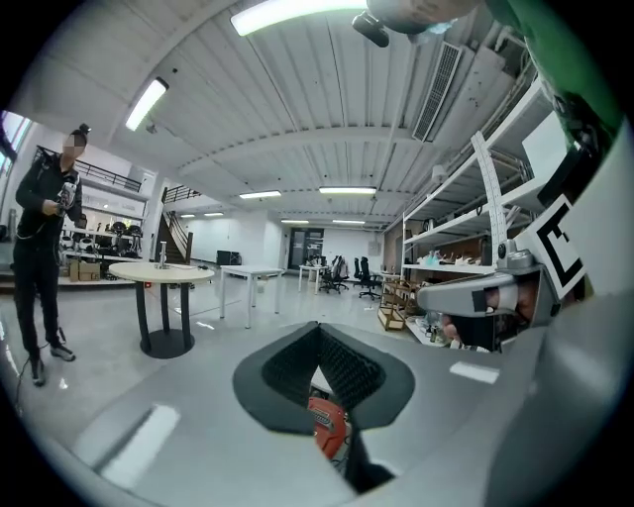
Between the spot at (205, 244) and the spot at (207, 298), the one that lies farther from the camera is the spot at (205, 244).
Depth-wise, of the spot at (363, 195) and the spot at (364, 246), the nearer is the spot at (363, 195).
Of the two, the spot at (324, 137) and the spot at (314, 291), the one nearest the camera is the spot at (324, 137).
